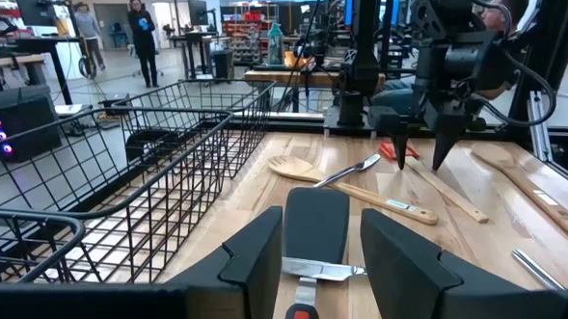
To bring the wooden handle at pixel (558, 213) horizontally closer to the silver utensil at pixel (361, 166), is moving it rightward in the image the wrong way?
Answer:
Yes.
Of the two ends of the x-interval covering the wooden handle at pixel (558, 213) and the silver utensil at pixel (361, 166), which, right or left, is set by the wooden handle at pixel (558, 213)?
Answer:
Right.
Suppose we store range-from-camera for the silver utensil at pixel (361, 166) and the silver metal knife at pixel (318, 270). Which gets the minimum of the two ranges, the silver utensil at pixel (361, 166) or the silver metal knife at pixel (318, 270)?
Answer:
The silver metal knife.
